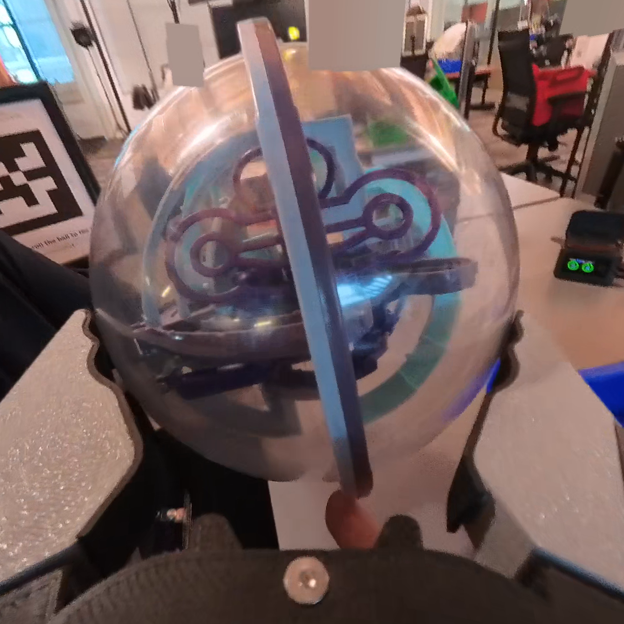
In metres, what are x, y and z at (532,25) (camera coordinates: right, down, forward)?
(2.928, -3.800, 5.132)

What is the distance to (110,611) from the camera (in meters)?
0.044

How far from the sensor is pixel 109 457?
68mm

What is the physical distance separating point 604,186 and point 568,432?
100.7 centimetres

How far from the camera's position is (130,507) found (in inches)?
2.50

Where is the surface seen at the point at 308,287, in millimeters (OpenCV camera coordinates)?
(-1, -5, 77)

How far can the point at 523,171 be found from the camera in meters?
3.164

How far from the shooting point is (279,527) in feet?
1.032

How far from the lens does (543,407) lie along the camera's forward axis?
84mm

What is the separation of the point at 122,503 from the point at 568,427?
8.9 cm

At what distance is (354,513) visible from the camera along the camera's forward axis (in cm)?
20.3

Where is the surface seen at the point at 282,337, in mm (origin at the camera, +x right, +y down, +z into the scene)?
(-7, 6, 90)

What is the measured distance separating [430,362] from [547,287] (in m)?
0.572

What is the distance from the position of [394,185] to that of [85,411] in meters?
0.091

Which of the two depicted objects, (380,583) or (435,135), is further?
(435,135)

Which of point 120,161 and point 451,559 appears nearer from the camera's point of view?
point 451,559

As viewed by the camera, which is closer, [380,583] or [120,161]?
[380,583]

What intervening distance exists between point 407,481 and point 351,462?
0.289 metres

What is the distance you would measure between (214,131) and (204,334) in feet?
0.174

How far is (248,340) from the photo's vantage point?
92 millimetres

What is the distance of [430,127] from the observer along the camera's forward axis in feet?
0.337
